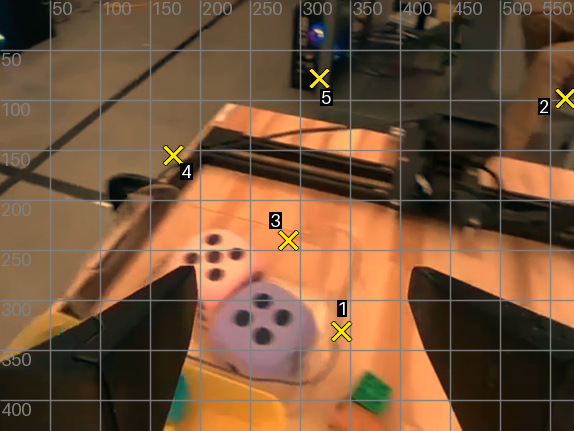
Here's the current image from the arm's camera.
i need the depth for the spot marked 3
0.53 m.
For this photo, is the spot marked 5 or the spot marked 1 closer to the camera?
The spot marked 1.
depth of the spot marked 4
1.95 m.
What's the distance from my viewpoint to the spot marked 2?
1.97 m.
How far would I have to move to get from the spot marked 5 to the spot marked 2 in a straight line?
1.23 m.
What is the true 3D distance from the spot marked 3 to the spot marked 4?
1.58 m.
